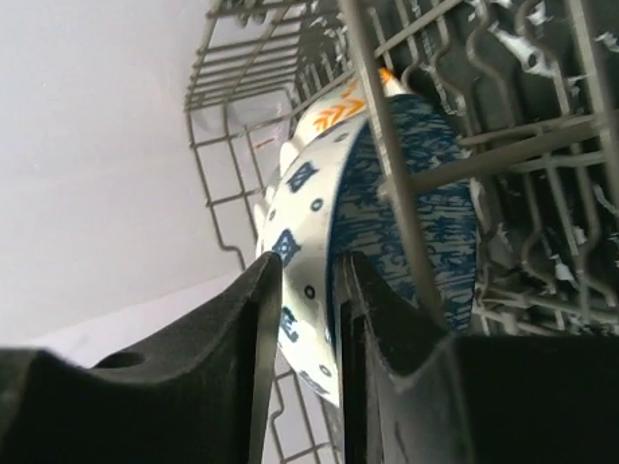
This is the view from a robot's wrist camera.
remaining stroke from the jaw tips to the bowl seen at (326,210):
0.014 metres
